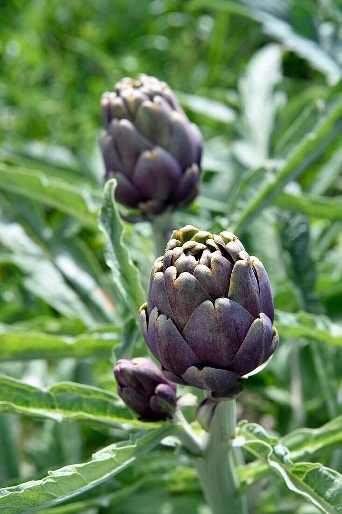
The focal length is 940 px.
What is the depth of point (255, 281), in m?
0.542
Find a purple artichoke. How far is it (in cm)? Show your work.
Pixel: (208, 310)
Opposite edges: (197, 229), (218, 395)
Span in the image = sqrt((218 - 197)^2 + (395 - 229)^2) = 167 px
True span: about 9.7 cm
Depth = focal length * true span / span in the image = 940 * 9.7 / 167 = 54.6 cm
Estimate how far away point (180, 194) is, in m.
0.775
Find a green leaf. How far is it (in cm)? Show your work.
Pixel: (119, 253)
Opposite edges: (105, 184), (136, 318)
Span in the image = sqrt((136 - 105)^2 + (318 - 184)^2) = 138 px
True span: about 9.5 cm
Depth = focal length * true span / span in the image = 940 * 9.5 / 138 = 64.7 cm
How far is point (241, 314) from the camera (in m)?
0.536
